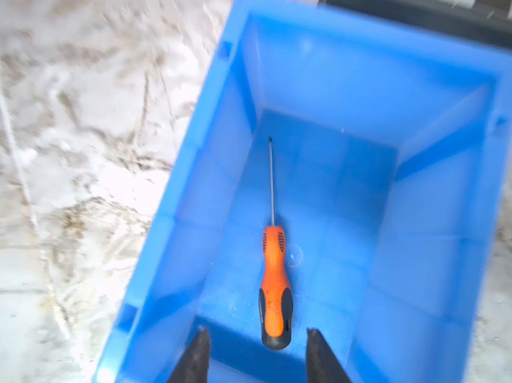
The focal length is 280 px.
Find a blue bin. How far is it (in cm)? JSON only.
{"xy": [383, 106], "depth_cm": 19.4}
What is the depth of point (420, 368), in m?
0.13
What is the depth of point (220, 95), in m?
0.15
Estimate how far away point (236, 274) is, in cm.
23.7
